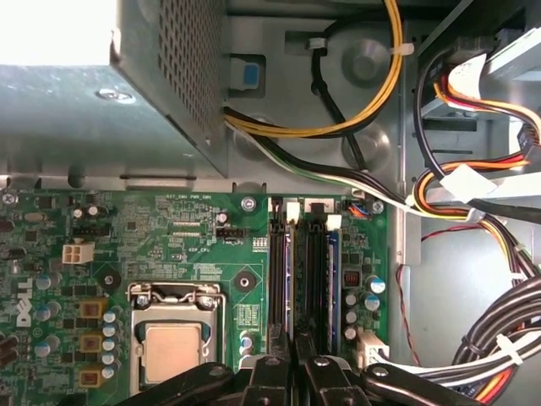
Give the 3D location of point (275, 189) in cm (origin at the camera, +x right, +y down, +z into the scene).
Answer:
(0.4, -1.0, 19.5)

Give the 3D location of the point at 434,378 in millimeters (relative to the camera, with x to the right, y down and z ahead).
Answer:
(71, 73, 142)

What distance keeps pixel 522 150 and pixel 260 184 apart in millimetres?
123

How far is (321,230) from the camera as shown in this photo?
17.5 cm

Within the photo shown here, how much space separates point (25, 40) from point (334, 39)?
18.9 centimetres

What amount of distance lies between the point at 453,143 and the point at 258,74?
0.123 metres

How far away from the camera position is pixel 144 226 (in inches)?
7.34

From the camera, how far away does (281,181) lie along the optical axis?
0.195 metres

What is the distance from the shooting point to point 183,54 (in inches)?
3.42

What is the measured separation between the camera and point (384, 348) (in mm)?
165

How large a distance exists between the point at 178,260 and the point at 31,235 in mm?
83

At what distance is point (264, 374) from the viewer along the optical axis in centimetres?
9.9

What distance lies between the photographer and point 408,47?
0.460 ft

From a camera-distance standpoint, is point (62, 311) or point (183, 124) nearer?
point (183, 124)

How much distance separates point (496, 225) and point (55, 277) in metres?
0.231

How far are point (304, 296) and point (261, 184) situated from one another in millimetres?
67

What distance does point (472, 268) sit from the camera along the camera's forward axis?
0.673 ft

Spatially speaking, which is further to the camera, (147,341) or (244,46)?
(244,46)

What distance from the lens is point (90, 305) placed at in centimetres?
17.9

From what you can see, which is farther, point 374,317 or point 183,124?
point 374,317

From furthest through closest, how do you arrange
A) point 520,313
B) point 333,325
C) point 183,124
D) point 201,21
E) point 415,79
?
point 415,79
point 333,325
point 520,313
point 201,21
point 183,124

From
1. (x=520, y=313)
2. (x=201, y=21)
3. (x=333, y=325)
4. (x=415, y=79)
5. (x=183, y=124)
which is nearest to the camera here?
(x=183, y=124)

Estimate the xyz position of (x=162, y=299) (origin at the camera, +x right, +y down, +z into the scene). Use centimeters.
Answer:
(-5.8, 5.0, 18.2)
